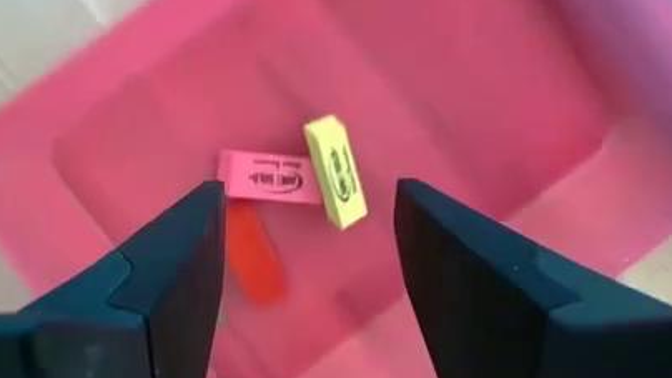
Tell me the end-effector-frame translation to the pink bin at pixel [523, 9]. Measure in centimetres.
11.4 centimeters right, 0.9 centimeters up, 16.9 centimeters forward
